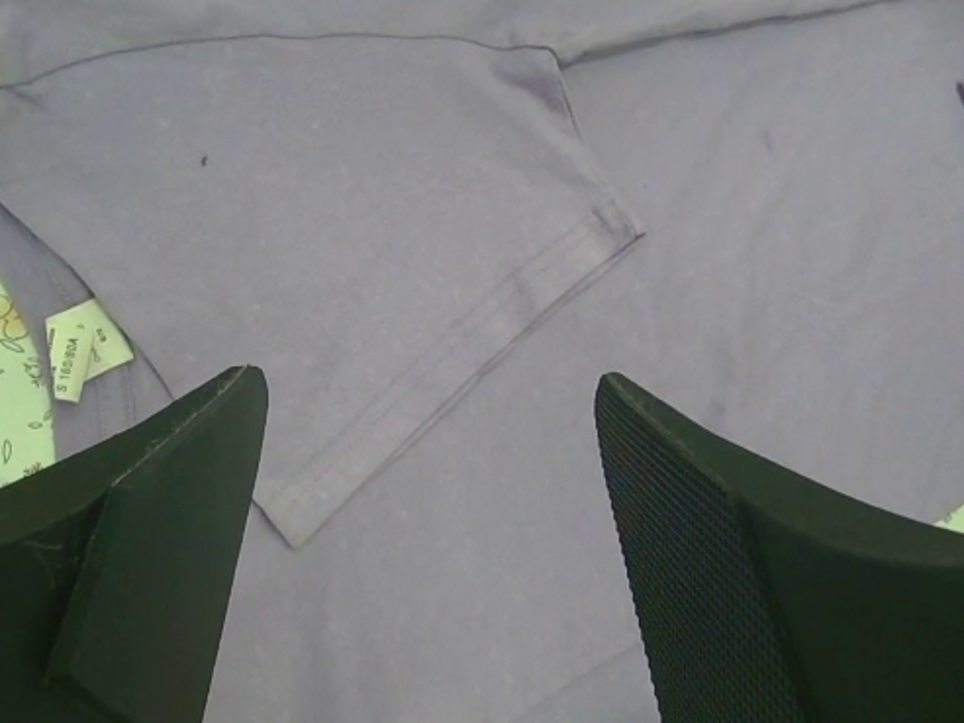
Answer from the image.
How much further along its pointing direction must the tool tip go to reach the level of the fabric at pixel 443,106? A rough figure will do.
18 cm
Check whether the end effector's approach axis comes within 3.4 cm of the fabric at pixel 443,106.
no
